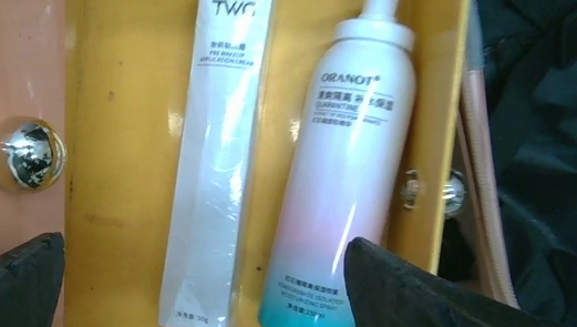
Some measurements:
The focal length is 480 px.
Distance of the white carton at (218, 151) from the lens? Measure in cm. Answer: Depth: 21 cm.
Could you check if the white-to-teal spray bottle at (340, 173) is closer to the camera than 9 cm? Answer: No.
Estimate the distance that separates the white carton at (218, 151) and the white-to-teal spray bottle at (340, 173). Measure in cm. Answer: That's roughly 5 cm.
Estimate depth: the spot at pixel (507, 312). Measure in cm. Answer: 9 cm from the camera.
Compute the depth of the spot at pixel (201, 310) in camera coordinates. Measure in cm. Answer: Roughly 20 cm from the viewpoint.
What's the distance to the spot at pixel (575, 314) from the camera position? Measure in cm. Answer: Around 26 cm.
